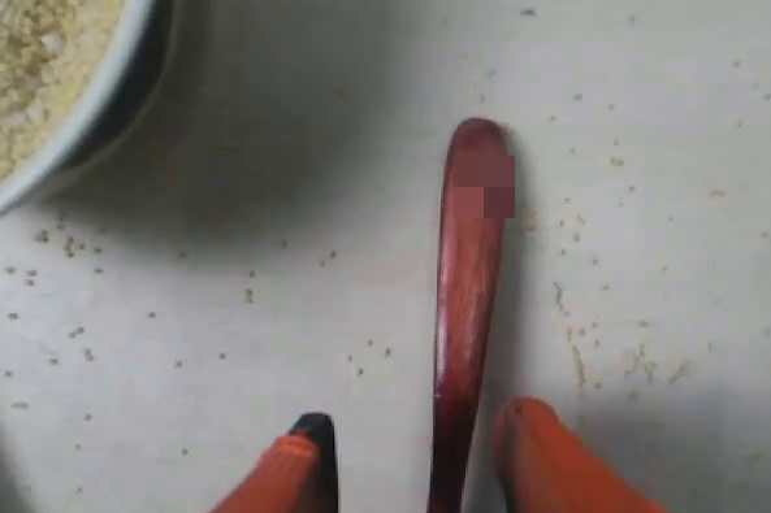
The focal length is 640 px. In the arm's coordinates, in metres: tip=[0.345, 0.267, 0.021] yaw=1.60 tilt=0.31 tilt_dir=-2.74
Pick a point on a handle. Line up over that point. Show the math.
Handle: pixel (477, 194)
Spot straight below the gripper: (431, 431)
Offset right in the image ≈ 0.009 m
Offset up in the image ≈ 0.053 m
Image right, in the arm's axes = (cos(yaw), sin(yaw)) = (cos(1.60), sin(1.60)) = (-0.029, 1.000)
Image up, in the arm's axes = (-sin(yaw), cos(yaw)) = (-1.000, -0.029)
Move = offset right × image right + offset up × image up = 0.009 × (-0.029, 1.000) + 0.053 × (-1.000, -0.029) = (-0.053, 0.007) m
New position = tip + move = (0.345, 0.267) + (-0.053, 0.007) = (0.292, 0.274) m
Length of the move = √((-0.053)² + 0.007²) = 0.053 m
Lined up before moving (within 0.02 m)? 0.053 ≥ 0.02, so no
